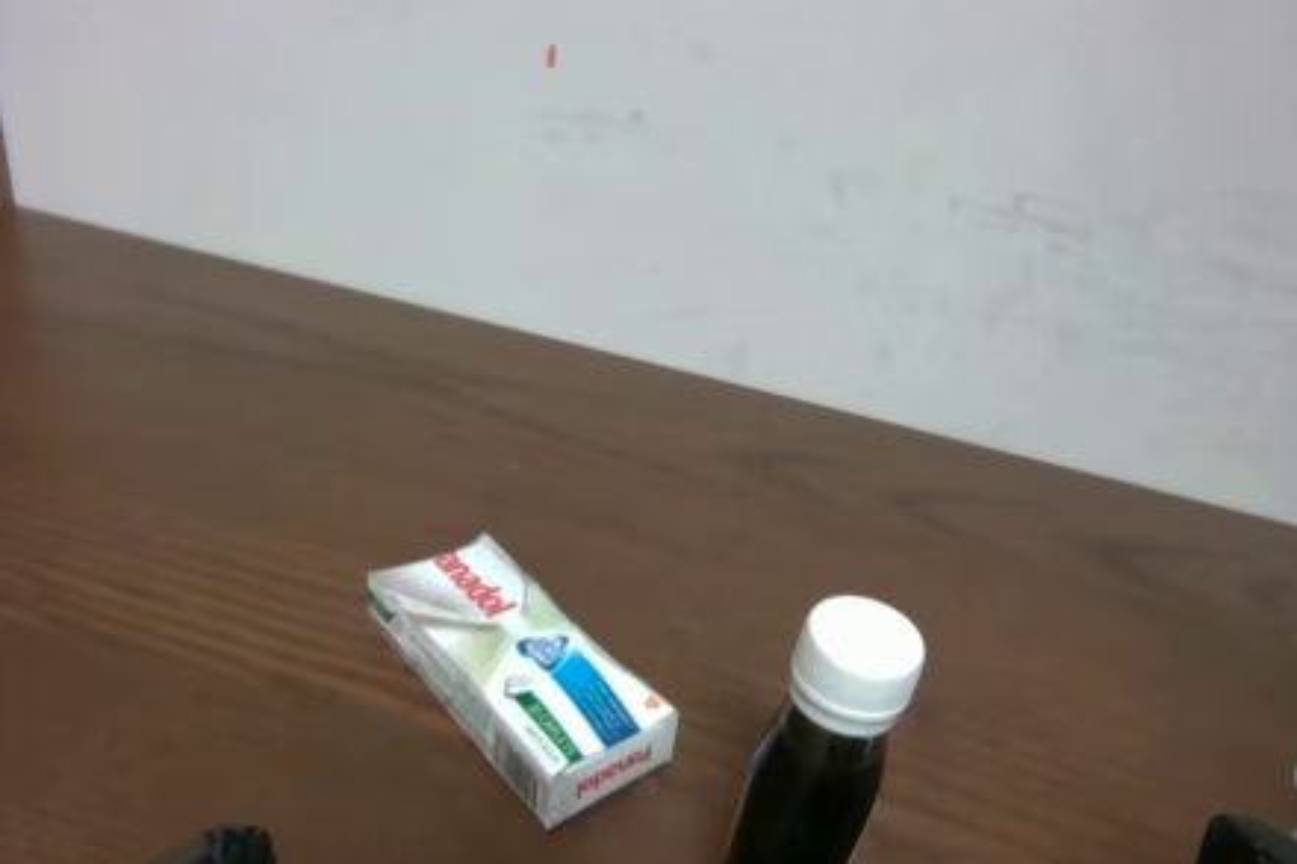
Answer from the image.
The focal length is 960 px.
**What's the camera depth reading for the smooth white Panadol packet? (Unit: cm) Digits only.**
29.4

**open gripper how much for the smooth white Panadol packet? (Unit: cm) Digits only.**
4.9

